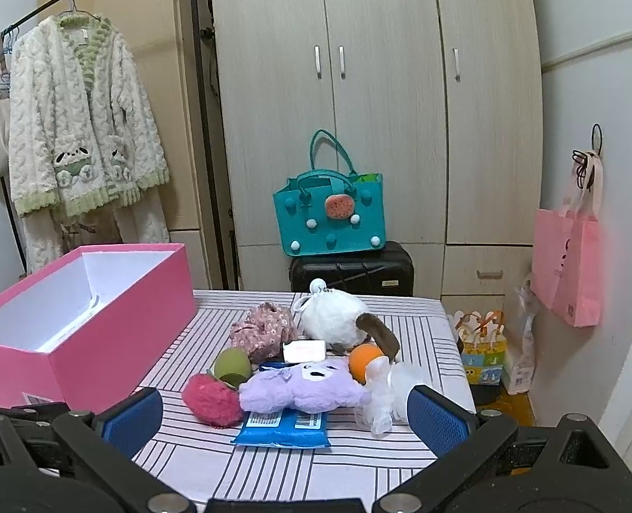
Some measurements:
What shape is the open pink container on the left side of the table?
Rectangular box

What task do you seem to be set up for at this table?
Sorting the items into the box

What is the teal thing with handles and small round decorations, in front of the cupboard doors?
A handbag

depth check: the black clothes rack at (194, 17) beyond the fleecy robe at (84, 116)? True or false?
true

